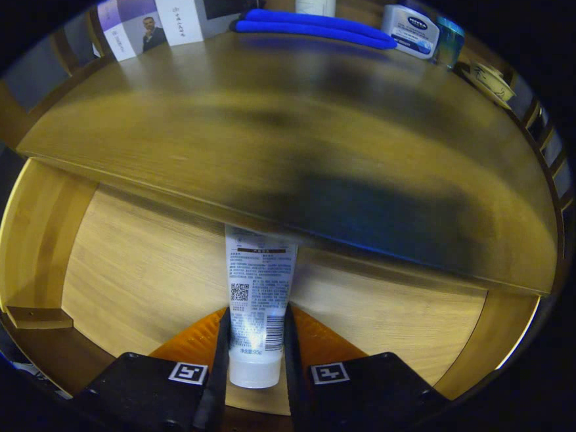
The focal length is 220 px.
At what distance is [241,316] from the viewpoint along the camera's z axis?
11.6 cm

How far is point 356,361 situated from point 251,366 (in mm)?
84

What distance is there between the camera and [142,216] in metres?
0.17

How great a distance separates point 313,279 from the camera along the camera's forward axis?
161 mm

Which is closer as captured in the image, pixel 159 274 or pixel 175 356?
pixel 175 356

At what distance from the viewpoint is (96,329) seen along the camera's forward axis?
124mm

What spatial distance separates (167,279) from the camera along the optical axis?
154 millimetres

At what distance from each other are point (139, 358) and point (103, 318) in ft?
0.50

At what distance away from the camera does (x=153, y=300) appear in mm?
146

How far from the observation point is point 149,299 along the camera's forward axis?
5.74 inches

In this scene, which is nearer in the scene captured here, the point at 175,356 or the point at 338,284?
the point at 175,356

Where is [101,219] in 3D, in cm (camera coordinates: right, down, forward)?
(-19.6, 0.2, 16.5)

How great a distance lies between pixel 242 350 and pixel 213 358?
45 millimetres

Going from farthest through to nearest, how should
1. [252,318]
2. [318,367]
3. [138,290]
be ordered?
[138,290] > [252,318] > [318,367]

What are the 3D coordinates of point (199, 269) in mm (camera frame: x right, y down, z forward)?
(-71, 50, 159)

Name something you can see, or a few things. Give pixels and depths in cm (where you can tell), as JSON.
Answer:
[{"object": "white tube", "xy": [258, 302], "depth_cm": 11.9}, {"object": "folded blue cloth", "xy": [313, 27]}, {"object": "open wooden drawer", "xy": [136, 276], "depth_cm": 15.1}, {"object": "teal container", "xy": [449, 41]}, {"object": "wooden countertop", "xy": [245, 125]}]

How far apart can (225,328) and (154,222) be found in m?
0.12

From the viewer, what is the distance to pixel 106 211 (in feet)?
0.55
